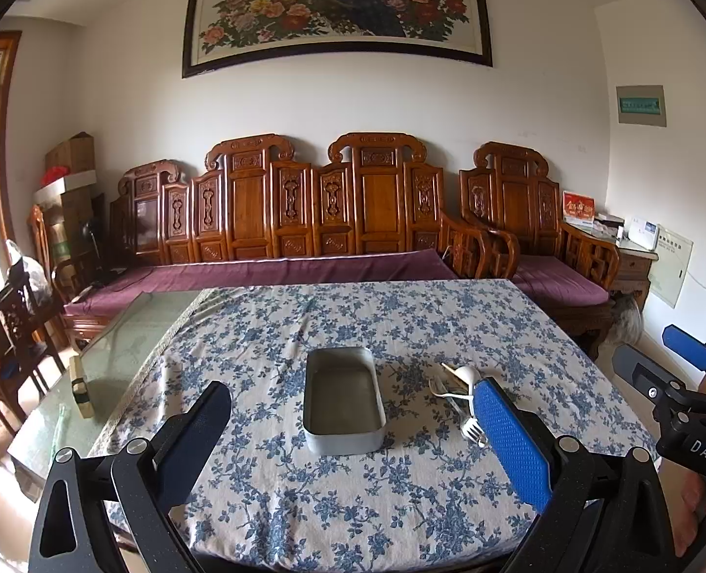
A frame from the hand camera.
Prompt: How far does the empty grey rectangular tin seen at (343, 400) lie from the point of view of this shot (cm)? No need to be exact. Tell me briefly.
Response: 51 cm from the camera.

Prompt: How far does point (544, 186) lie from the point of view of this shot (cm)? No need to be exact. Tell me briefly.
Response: 150 cm from the camera.

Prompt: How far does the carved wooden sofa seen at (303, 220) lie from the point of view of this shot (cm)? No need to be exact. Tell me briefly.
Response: 155 cm from the camera.

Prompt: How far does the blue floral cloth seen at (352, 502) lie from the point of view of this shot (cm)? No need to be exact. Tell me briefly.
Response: 33 cm from the camera.

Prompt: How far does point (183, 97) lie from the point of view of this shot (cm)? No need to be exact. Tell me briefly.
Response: 132 cm from the camera.

